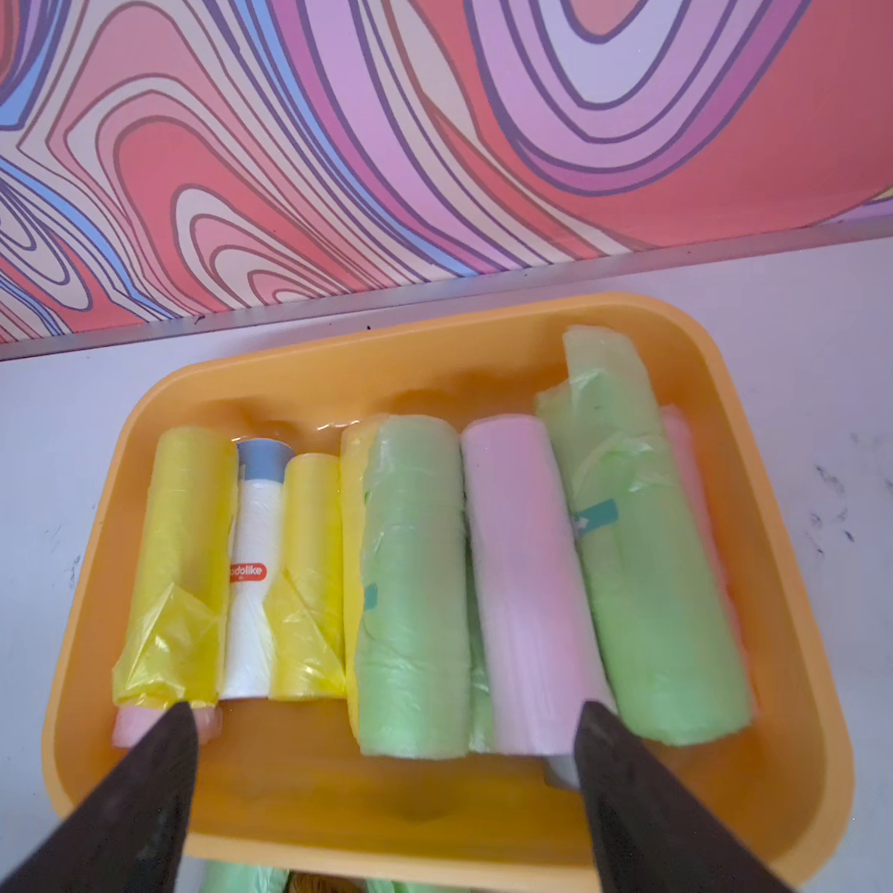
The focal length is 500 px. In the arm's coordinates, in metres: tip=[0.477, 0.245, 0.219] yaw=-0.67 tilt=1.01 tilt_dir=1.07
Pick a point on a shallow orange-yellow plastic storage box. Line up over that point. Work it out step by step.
Shallow orange-yellow plastic storage box: at (296, 801)
Where the gripper would land: (464, 745)
Error right in the image ≈ -0.096 m
Error up in the image ≈ -0.024 m
Image right, in the arm's axes = (cos(yaw), sin(yaw)) = (cos(-0.67), sin(-0.67)) = (0.784, -0.621)
Image up, in the arm's axes = (-sin(yaw), cos(yaw)) = (0.621, 0.784)
Move = error right × image right + error up × image up = -0.096 × (0.784, -0.621) + (-0.024) × (0.621, 0.784) = (-0.090, 0.041) m
Goal = tip + move = (0.477, 0.245) + (-0.090, 0.041) = (0.387, 0.286) m
Distance to move = √((-0.090)² + 0.041²) = 0.099 m
Lined up before the move (within 0.02 m)? 0.099 ≥ 0.02, so no
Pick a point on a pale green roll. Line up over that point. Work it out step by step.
Pale green roll: at (663, 624)
Where the gripper would land: (464, 745)
Error right in the image ≈ 0.080 m
Error up in the image ≈ 0.038 m
Image right, in the arm's axes = (cos(yaw), sin(yaw)) = (cos(-0.67), sin(-0.67)) = (0.784, -0.621)
Image up, in the arm's axes = (-sin(yaw), cos(yaw)) = (0.621, 0.784)
Move = error right × image right + error up × image up = 0.080 × (0.784, -0.621) + 0.038 × (0.621, 0.784) = (0.086, -0.020) m
Goal = tip + move = (0.477, 0.245) + (0.086, -0.020) = (0.563, 0.225) m
Distance to move = √(0.086² + (-0.020)²) = 0.088 m
Lined up before the move (within 0.02 m)? 0.088 ≥ 0.02, so no
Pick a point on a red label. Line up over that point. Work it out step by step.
Red label: at (241, 571)
Where the gripper would land: (464, 745)
Error right in the image ≈ -0.130 m
Error up in the image ≈ 0.084 m
Image right, in the arm's axes = (cos(yaw), sin(yaw)) = (cos(-0.67), sin(-0.67)) = (0.784, -0.621)
Image up, in the arm's axes = (-sin(yaw), cos(yaw)) = (0.621, 0.784)
Move = error right × image right + error up × image up = -0.130 × (0.784, -0.621) + 0.084 × (0.621, 0.784) = (-0.050, 0.147) m
Goal = tip + move = (0.477, 0.245) + (-0.050, 0.147) = (0.427, 0.392) m
Distance to move = √((-0.050)² + 0.147²) = 0.155 m
Lined up before the move (within 0.02 m)? 0.155 ≥ 0.02, so no
